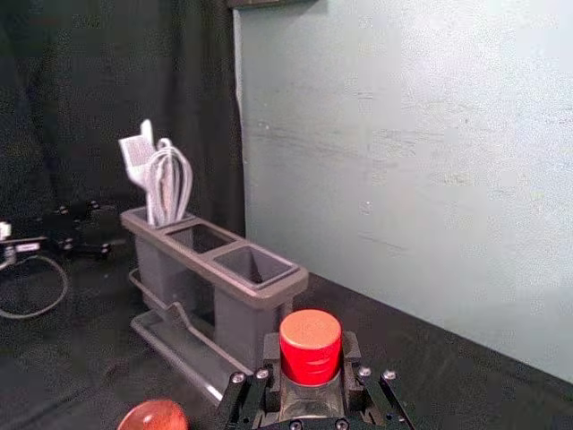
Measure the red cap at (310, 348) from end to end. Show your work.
Real span ≈ 2.8 cm
Endpoints: (310, 310), (310, 384)
Apparent span = 384 − 310 = 74 px
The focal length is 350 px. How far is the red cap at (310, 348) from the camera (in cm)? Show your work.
Distance = focal length × real span ÷ apparent span = 350 × 2.8 ÷ 74 = 13.2 cm
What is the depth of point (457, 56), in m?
0.645
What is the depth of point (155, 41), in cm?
85.1
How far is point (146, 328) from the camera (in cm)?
44.9
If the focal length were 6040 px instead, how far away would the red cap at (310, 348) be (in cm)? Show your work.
Distance = focal length × real span ÷ apparent span = 6040 × 2.8 ÷ 74 = 228.5 cm
